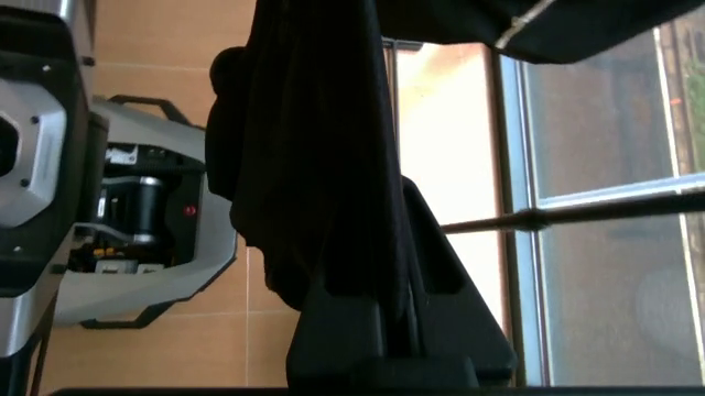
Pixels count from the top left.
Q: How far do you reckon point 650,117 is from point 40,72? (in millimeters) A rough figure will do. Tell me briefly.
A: Just about 1257 millimetres.
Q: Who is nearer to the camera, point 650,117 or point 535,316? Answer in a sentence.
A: It looks like point 650,117 is nearer.
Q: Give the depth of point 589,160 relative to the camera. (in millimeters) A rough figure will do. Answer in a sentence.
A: It's roughly 1145 millimetres from the lens.
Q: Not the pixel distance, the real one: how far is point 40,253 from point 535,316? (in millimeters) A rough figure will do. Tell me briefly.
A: About 1383 millimetres, straight-line.
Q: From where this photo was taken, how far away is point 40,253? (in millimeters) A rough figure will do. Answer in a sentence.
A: I'd say 332 millimetres.
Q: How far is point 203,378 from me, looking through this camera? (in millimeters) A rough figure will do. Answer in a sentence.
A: Its depth is about 1091 millimetres.
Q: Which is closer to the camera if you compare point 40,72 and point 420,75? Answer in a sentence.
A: Pretty sure it's point 40,72.
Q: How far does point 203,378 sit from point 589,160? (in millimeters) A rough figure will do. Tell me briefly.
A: Looks like 1416 millimetres.
